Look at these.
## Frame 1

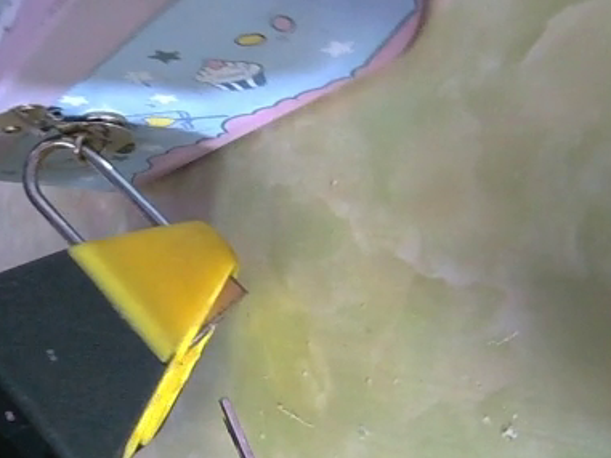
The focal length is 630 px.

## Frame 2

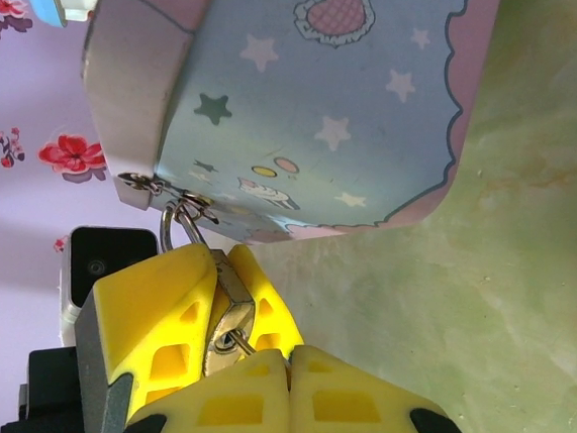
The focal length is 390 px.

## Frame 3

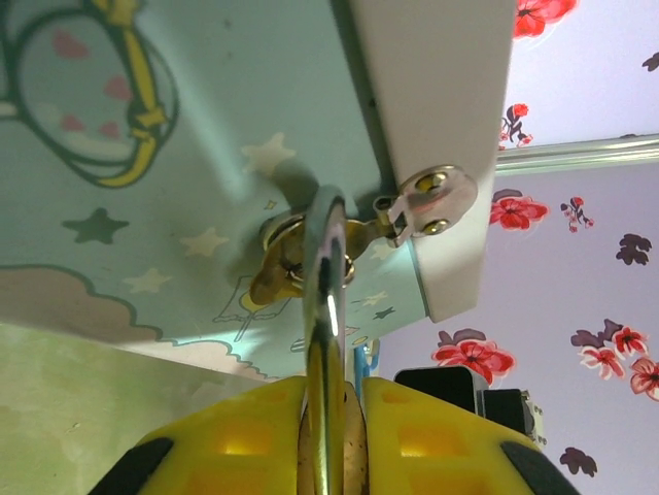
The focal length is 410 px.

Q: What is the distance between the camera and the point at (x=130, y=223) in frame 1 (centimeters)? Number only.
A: 26.6
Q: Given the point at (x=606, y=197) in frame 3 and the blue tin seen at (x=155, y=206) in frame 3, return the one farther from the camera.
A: point at (x=606, y=197) in frame 3
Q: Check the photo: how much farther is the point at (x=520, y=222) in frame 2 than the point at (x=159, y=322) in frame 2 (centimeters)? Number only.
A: 2.1
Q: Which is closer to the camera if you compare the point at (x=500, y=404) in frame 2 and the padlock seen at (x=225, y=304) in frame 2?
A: padlock seen at (x=225, y=304) in frame 2
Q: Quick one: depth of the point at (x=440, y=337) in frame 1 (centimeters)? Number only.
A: 14.0
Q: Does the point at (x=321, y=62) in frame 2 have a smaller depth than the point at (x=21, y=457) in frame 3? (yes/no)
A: yes
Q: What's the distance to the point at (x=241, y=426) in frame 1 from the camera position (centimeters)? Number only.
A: 19.4
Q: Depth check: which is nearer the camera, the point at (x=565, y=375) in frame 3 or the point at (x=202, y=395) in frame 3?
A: point at (x=202, y=395) in frame 3
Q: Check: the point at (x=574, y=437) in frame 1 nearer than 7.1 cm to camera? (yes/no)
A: no
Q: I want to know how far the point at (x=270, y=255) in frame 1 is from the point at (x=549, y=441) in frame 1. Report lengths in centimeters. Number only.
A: 9.7
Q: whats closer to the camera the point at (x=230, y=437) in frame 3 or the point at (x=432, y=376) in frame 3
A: point at (x=230, y=437) in frame 3
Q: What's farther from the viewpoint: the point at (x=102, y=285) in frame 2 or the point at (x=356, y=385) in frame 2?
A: point at (x=102, y=285) in frame 2
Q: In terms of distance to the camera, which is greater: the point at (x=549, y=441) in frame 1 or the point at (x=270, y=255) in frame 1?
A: point at (x=270, y=255) in frame 1
